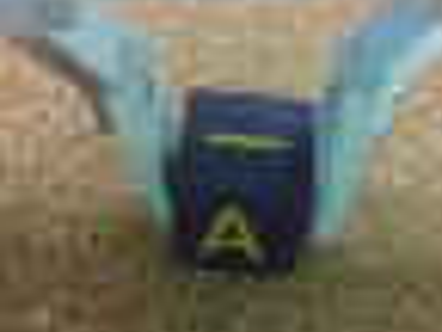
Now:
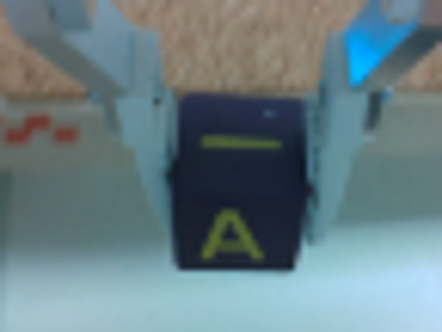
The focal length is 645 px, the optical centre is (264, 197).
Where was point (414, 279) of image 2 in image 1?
out of view
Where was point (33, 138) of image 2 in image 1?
out of view
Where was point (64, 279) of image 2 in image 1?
out of view
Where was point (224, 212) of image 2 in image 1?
moved
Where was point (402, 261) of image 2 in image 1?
out of view
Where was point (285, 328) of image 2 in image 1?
out of view
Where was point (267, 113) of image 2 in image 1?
moved
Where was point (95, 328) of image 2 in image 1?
out of view
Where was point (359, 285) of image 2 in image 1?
out of view
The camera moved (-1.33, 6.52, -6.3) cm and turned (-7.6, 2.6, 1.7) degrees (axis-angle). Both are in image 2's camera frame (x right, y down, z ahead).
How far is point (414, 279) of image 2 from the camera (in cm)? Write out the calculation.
Match in image 1: out of view, so can't triangulate
Estimated depth ≈ 32.0 cm
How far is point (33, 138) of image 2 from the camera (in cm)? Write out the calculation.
Match in image 1: out of view, so can't triangulate
Estimated depth ≈ 22.3 cm
